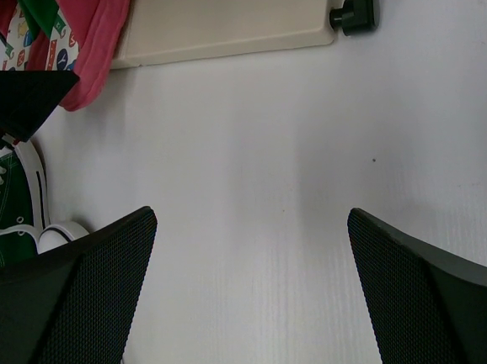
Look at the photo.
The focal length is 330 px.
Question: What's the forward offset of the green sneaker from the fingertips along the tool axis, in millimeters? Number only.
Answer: 189

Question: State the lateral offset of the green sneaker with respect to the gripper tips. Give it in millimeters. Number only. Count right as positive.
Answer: -321

